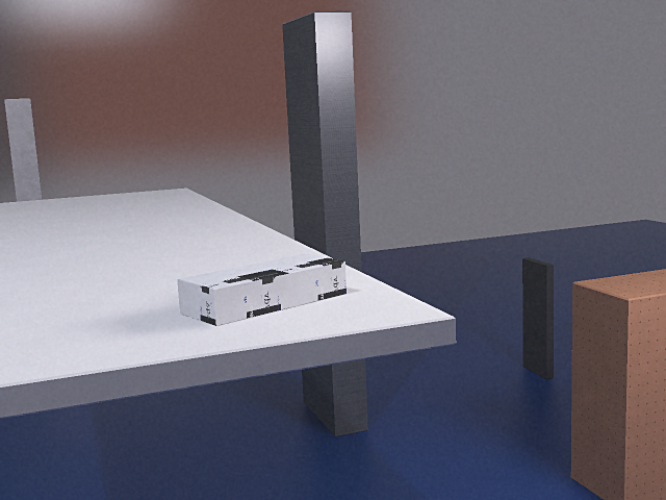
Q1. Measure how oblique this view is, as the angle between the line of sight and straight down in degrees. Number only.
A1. 79

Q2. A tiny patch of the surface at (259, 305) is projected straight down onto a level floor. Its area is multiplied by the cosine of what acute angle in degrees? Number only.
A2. 90

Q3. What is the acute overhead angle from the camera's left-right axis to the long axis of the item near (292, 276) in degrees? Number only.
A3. 40

